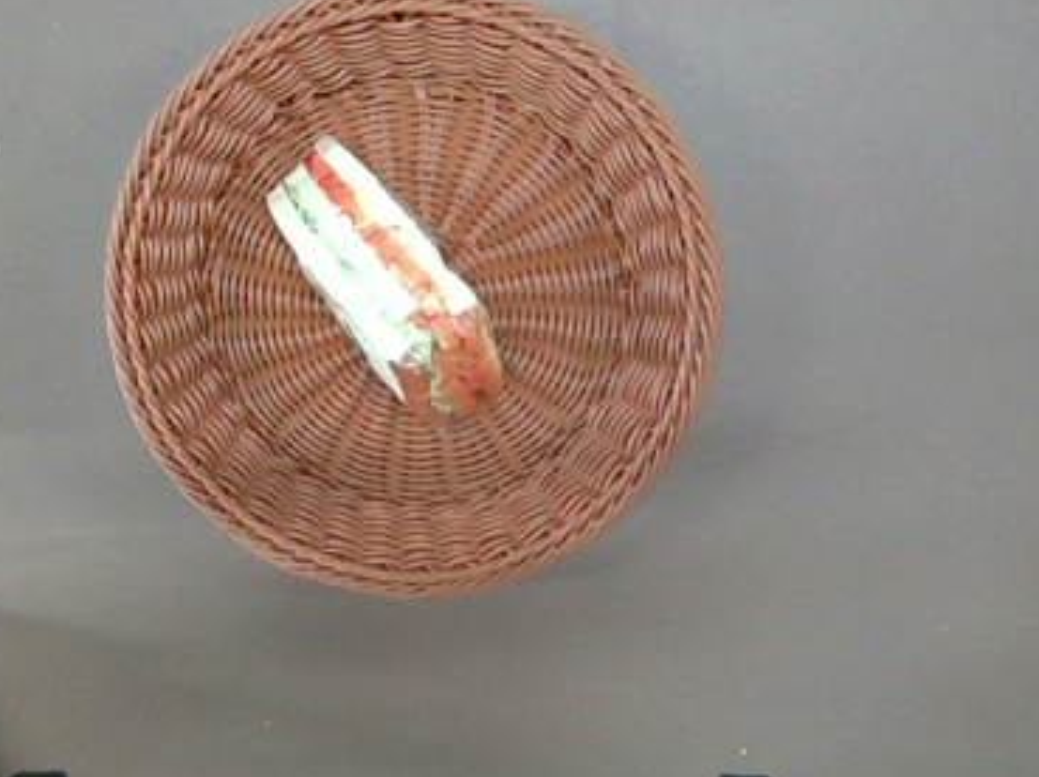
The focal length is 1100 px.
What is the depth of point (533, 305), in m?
0.568
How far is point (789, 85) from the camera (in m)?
0.556
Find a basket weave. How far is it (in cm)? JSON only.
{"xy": [536, 159], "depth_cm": 55.1}
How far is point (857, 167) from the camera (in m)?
0.564
